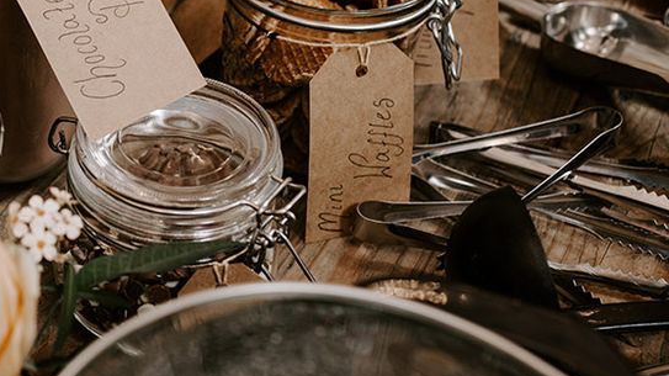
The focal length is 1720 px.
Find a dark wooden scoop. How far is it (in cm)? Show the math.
Position in the image: (500, 250)
Opposite edges: (467, 208), (555, 308)
Size in the image = √((555 − 467)² + (308 − 208)²) = 133 px
Physical size ≈ 6.0 cm
Distance = focal length × physical size / size in the image = 1720 × 6.0 / 133 = 77.6 cm
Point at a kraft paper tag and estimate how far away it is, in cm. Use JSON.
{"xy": [91, 9], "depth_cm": 78.6}
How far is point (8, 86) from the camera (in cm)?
84.5
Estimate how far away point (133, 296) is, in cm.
75.1
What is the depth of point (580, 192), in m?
0.89
